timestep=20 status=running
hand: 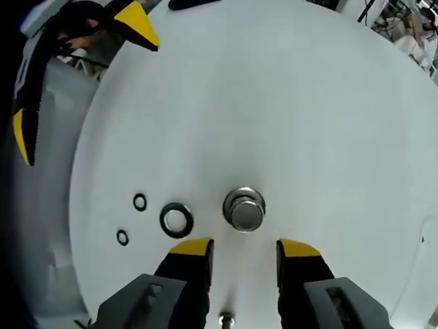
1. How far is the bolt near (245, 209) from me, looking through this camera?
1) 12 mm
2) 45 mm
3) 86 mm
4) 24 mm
3
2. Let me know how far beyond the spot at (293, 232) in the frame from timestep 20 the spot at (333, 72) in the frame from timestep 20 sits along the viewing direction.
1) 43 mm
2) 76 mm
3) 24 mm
3
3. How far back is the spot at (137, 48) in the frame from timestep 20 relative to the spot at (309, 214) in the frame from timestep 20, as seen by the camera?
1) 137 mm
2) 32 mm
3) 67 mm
3
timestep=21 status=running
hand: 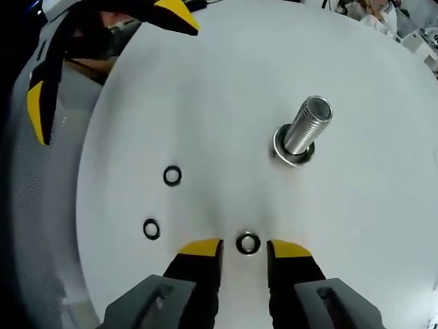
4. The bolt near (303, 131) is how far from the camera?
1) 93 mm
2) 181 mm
1
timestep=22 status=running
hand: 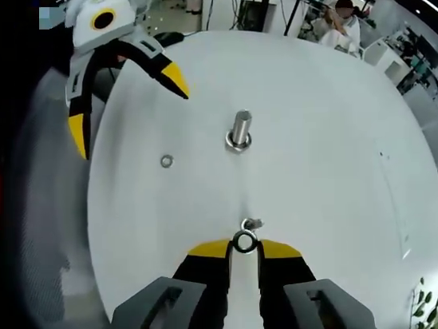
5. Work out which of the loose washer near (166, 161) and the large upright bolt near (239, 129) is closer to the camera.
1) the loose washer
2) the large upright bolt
2
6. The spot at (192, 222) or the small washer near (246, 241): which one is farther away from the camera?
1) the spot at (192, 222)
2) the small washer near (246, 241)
1
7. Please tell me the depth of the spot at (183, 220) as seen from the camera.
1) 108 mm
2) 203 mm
2
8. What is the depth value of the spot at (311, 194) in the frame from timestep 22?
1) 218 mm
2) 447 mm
1
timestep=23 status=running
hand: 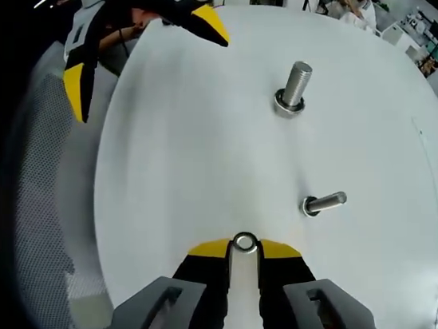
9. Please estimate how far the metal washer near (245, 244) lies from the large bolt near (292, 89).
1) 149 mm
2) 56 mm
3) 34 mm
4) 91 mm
1
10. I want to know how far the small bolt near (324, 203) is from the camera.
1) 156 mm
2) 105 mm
2
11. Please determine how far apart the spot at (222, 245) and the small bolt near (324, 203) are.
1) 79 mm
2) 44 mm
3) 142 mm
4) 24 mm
1
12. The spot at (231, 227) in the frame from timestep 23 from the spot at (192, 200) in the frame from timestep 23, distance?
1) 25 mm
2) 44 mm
2
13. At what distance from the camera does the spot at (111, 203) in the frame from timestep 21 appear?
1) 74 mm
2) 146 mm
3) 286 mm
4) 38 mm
2
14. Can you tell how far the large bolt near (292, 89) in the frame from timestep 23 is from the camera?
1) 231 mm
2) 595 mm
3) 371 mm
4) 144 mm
4
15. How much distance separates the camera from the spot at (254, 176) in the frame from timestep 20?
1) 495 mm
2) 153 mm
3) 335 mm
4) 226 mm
2
